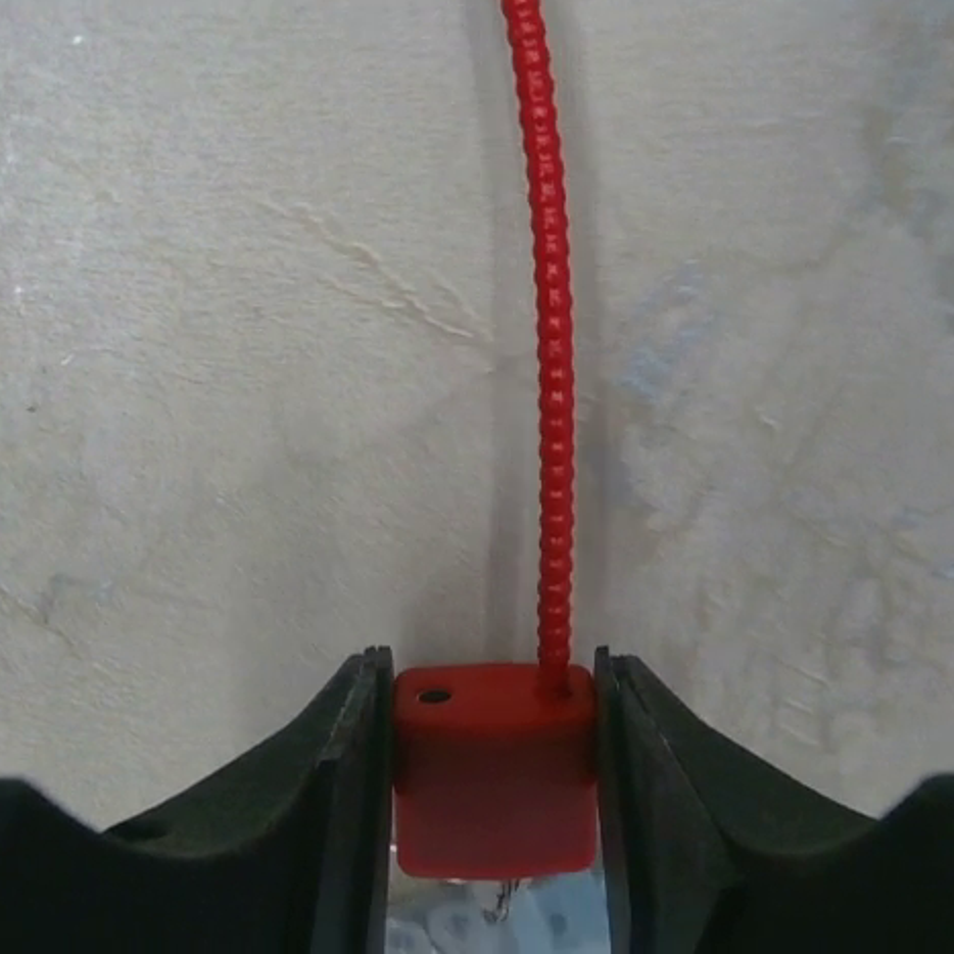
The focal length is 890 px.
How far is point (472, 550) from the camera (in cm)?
16.1
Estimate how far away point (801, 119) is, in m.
0.138
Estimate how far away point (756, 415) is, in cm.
15.5
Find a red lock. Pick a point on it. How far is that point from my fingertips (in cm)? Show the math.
Where the fingertips would meet: at (501, 633), depth ≈ 14.8 cm
Red lock: at (493, 730), depth ≈ 13.5 cm
Ahead = object depth - fingertip depth = 13.5 - 14.8 = -1.3 cm
Right of the fingertips ≈ -0.1 cm
Down from the fingertips ≈ 1.2 cm
Total distance = sqrt(ahead^2 + right^2 + down^2) = sqrt((-1.3)^2 + (-0.1)^2 + 1.2^2) = 1.8 cm
